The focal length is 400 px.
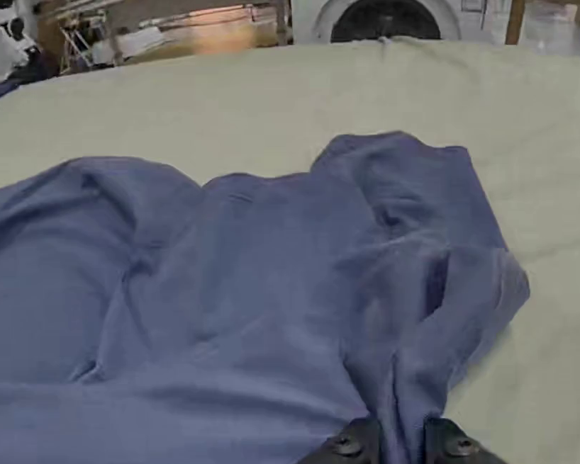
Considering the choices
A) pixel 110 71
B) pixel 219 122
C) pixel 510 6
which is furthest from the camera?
pixel 510 6

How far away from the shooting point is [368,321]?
16.6 centimetres

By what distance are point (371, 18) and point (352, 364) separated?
1232 millimetres

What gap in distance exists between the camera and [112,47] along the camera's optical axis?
1.619m

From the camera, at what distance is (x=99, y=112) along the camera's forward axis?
24.09 inches

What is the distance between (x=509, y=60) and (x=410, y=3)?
593 mm

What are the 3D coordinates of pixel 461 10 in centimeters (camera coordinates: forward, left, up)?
(103.0, -48.0, 68.5)

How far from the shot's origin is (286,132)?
429mm

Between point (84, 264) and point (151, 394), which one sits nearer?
point (151, 394)

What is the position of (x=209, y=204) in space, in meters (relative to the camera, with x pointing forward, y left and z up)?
(0.289, 0.058, 0.020)

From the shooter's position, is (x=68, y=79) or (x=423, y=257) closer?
(x=423, y=257)

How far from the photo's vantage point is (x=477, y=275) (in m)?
0.164

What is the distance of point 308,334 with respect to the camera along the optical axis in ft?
0.549

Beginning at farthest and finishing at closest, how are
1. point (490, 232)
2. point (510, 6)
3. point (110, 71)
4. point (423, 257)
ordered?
point (510, 6)
point (110, 71)
point (490, 232)
point (423, 257)

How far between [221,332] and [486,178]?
0.257 m

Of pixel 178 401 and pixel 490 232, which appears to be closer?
pixel 178 401

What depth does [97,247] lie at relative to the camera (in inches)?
11.56

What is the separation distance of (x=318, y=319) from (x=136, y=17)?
65.06 inches

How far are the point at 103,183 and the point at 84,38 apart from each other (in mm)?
4596

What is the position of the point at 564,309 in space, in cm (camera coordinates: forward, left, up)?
(19.8, -16.1, -4.7)

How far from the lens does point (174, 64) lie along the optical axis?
2.654 feet

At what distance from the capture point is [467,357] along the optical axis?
0.162m

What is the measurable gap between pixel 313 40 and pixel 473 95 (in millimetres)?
861
